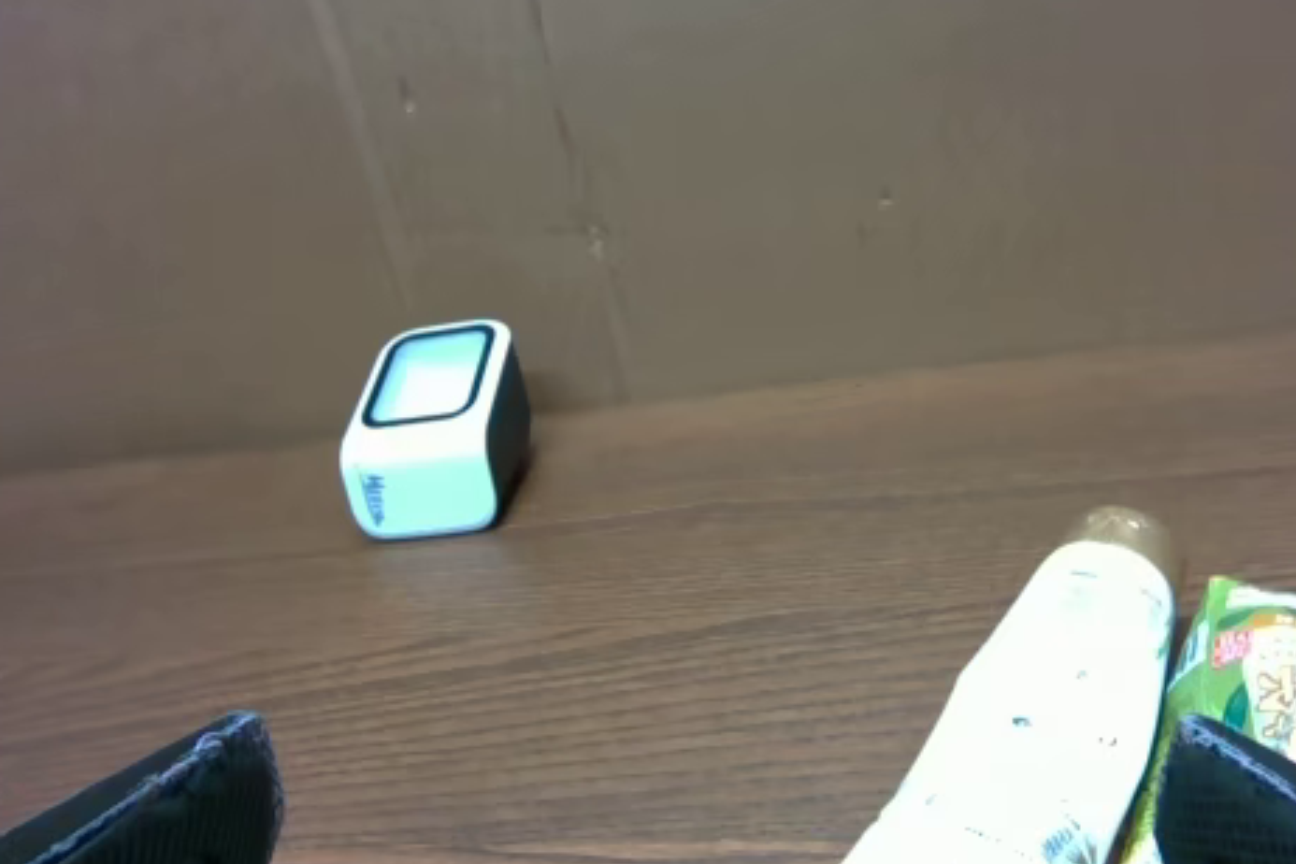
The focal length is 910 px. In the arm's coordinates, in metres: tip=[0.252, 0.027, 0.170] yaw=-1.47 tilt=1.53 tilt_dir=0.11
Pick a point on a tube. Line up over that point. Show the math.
Tube: at (1030, 756)
Going straight down, the gripper lands: below the image
Error right in the image ≈ 0.069 m
Error up in the image ≈ 0.127 m
Image right, in the arm's axes = (cos(yaw), sin(yaw)) = (cos(-1.47), sin(-1.47)) = (0.101, -0.995)
Image up, in the arm's axes = (-sin(yaw), cos(yaw)) = (0.995, 0.101)
Move = error right * image right + error up * image up = 0.069 * (0.101, -0.995) + 0.127 * (0.995, 0.101) = (0.133, -0.056) m
New position = tip + move = (0.252, 0.027) + (0.133, -0.056) = (0.385, -0.029) m
Length of the move = sqrt(0.133^2 + (-0.056)^2) = 0.144 m
Lined up before moving (within 0.02 m)? 0.144 >= 0.02, so no
